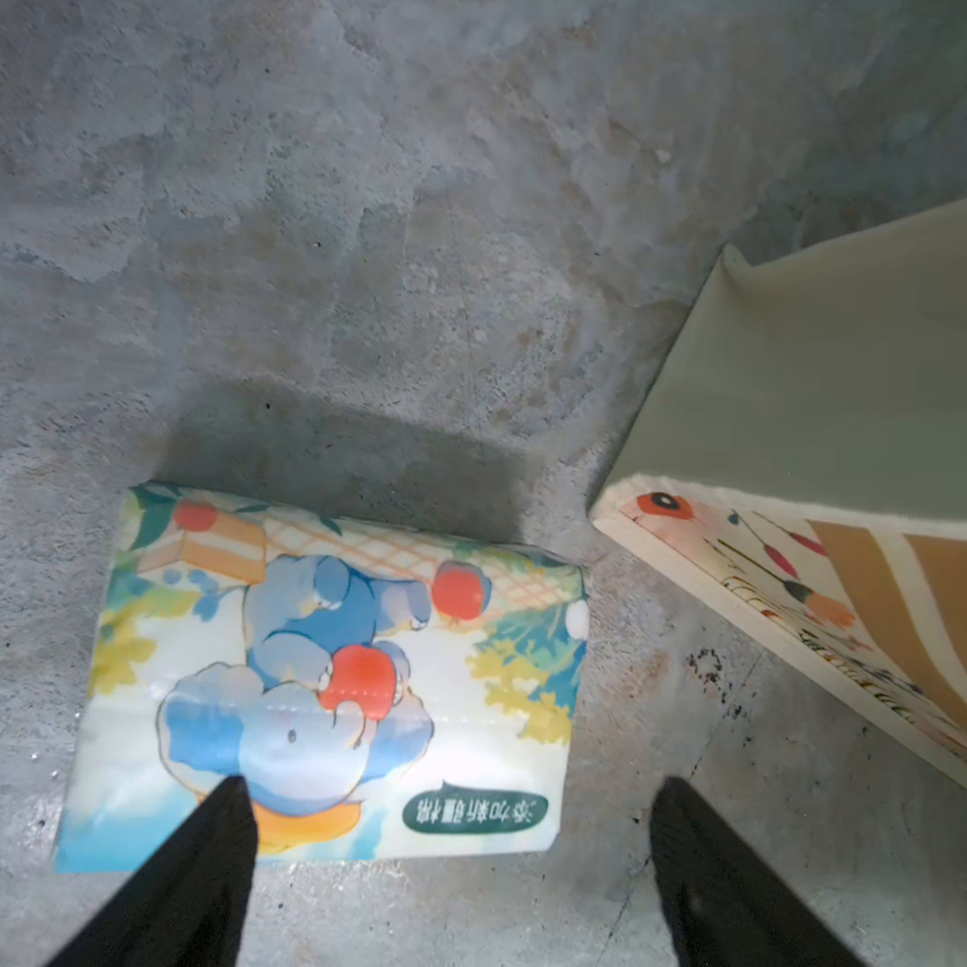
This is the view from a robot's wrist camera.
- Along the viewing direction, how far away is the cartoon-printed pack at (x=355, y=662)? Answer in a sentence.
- The cartoon-printed pack at (x=355, y=662) appears at a camera distance of 15.3 cm.
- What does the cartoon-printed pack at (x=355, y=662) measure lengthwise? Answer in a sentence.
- At its longest, the cartoon-printed pack at (x=355, y=662) measures roughly 13.5 cm.
